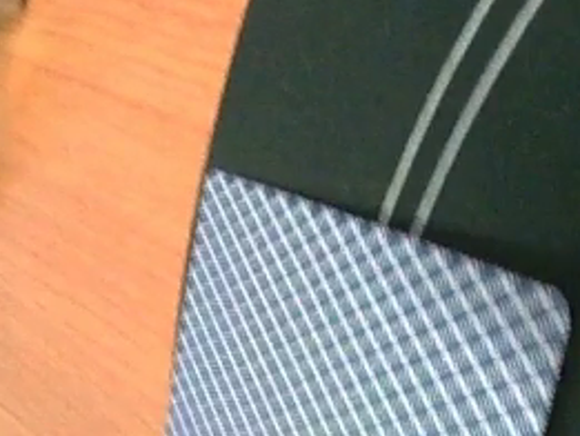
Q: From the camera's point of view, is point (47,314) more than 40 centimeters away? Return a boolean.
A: false
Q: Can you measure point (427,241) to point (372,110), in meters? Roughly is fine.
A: ~0.02 meters
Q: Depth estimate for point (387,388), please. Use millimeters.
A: ~128 millimeters
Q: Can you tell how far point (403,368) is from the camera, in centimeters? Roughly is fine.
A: ~13 centimeters
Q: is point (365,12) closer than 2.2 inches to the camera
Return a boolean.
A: false
